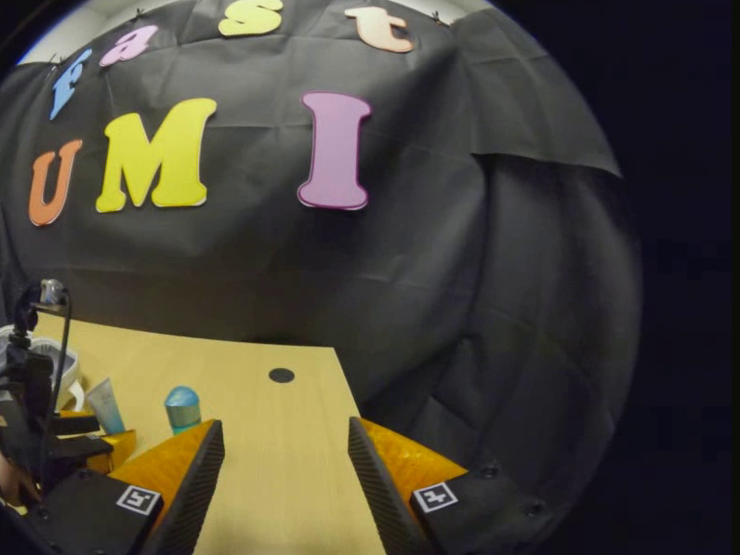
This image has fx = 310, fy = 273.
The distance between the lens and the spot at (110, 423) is 252 mm.
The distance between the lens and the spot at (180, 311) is 702 mm.
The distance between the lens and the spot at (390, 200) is 802 mm.
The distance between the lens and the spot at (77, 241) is 570 mm.
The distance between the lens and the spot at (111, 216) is 598 mm.
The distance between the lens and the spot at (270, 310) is 767 mm.
